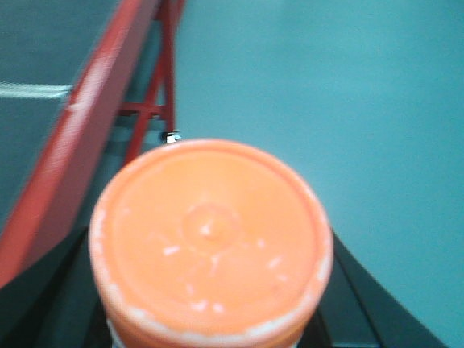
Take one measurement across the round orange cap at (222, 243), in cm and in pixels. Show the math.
True size ≈ 5.2 cm
Edges: (89, 243), (332, 243)
Size in pixels = 332 - 89 = 243 px
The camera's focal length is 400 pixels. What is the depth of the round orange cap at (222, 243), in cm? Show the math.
Depth = focal length * true size / size in pixels = 400 * 5.2 / 243 = 8.6 cm
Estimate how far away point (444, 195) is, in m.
1.407
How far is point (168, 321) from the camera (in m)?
0.072
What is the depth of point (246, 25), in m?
2.115
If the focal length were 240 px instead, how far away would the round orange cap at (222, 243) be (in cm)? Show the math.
Depth = focal length * true size / size in pixels = 240 * 5.2 / 243 = 5.1 cm
